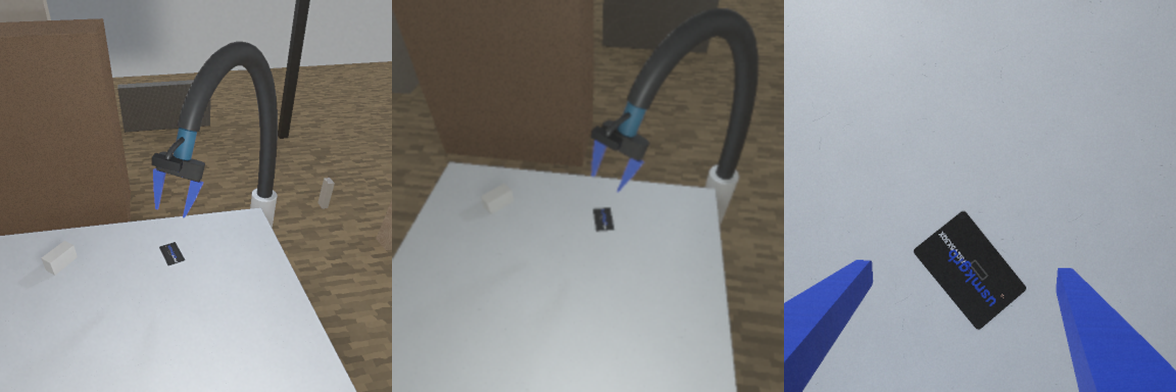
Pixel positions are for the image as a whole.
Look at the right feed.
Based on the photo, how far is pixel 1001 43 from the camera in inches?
13.17

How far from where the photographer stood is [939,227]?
32.0cm

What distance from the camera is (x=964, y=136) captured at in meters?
0.326

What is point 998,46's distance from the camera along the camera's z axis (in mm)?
334

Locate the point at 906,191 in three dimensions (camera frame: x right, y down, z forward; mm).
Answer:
(-60, -4, 319)

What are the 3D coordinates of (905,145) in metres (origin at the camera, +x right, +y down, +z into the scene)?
(-0.061, -0.041, 0.322)

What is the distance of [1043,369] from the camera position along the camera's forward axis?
320 millimetres

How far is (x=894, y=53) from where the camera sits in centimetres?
32.6

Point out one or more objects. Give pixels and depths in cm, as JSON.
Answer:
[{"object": "card", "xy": [970, 269], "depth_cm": 31.9}]

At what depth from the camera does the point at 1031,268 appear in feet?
1.064

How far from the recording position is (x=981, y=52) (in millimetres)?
332
